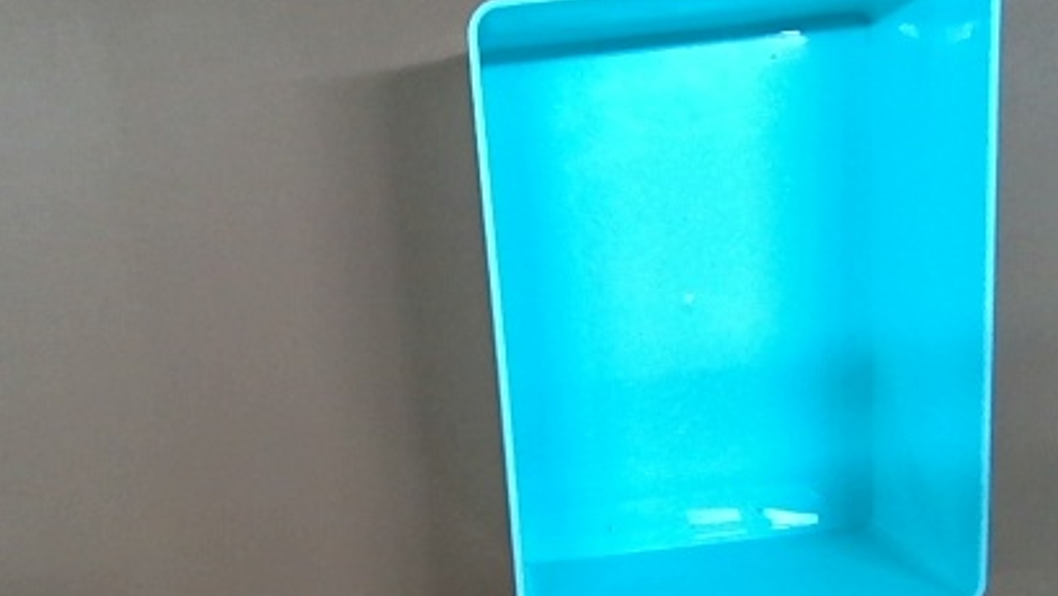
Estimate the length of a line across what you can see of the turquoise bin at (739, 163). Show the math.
Actual size ≈ 25.1 cm
Opposite edges: (496, 325), (992, 282)
Size in pixels = √((992 - 496)² + (325 - 282)²) = 498 px
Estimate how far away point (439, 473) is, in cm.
59.6
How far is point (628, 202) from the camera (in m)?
0.564
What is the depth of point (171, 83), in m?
0.546
